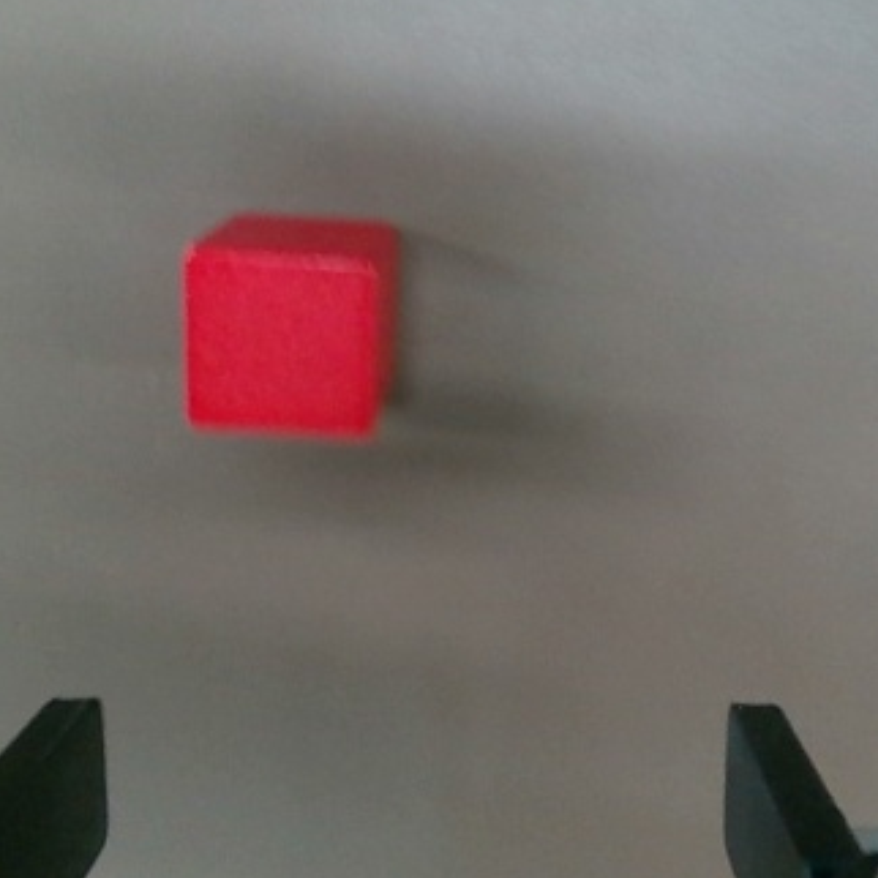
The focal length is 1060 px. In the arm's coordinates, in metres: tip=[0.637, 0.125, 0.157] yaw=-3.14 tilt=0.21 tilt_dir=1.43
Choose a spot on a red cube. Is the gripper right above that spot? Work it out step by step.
Red cube: at (287, 331)
Where the gripper would land: (466, 373)
Offset right in the picture ≈ -0.042 m
Offset up in the picture ≈ 0.028 m
Picture right, in the arm's axes = (cos(yaw), sin(yaw)) = (cos(-3.14), sin(-3.14)) = (-1.000, -0.002)
Picture up, in the arm's axes = (-sin(yaw), cos(yaw)) = (0.002, -1.000)
Move = offset right * picture right + offset up * picture up = -0.042 * (-1.000, -0.002) + 0.028 * (0.002, -1.000) = (0.042, -0.028) m
Goal = tip + move = (0.637, 0.125) + (0.042, -0.028) = (0.679, 0.097) m
Length of the move = sqrt(0.042^2 + (-0.028)^2) = 0.050 m
Lined up (within 0.02 m)? 0.050 >= 0.02, so no
